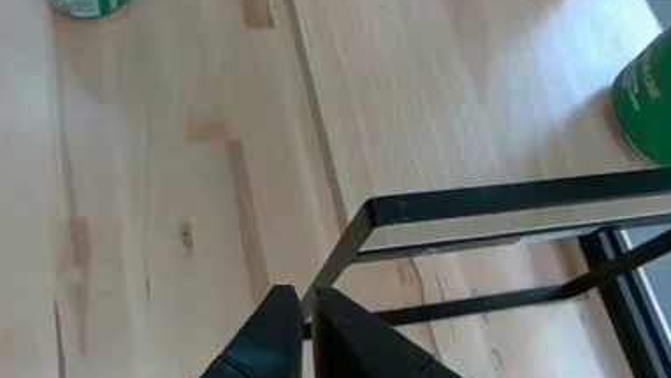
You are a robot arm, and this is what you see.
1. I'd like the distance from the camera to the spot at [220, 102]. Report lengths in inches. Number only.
16.2
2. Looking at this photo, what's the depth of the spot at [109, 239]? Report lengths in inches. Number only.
13.6
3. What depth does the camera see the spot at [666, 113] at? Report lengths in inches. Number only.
10.0
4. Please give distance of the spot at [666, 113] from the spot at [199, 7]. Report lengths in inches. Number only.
12.9
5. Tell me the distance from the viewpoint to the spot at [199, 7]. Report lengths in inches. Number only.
17.5
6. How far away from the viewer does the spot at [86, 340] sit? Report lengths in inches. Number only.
12.5
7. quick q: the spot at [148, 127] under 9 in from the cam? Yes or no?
No.
